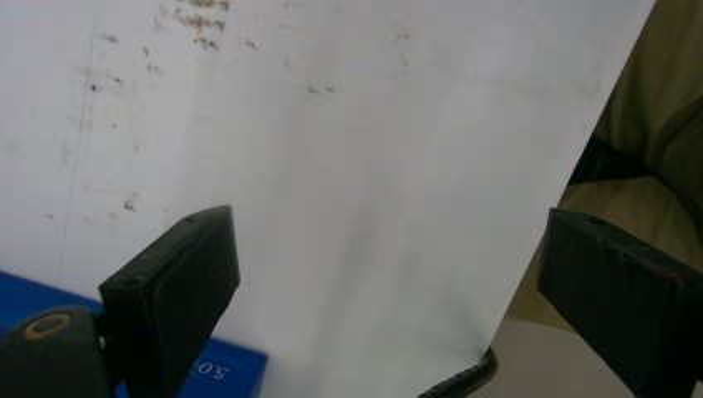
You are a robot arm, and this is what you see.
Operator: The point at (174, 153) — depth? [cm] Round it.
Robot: Looks like 23 cm.
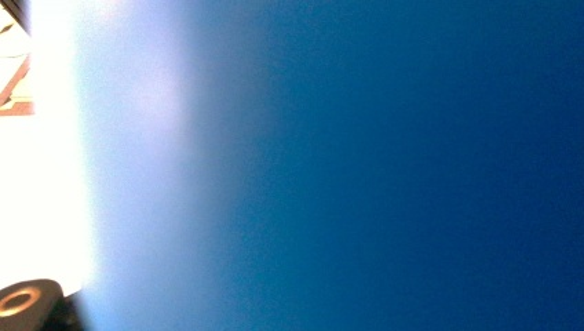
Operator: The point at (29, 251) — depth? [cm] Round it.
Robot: Looks like 28 cm.
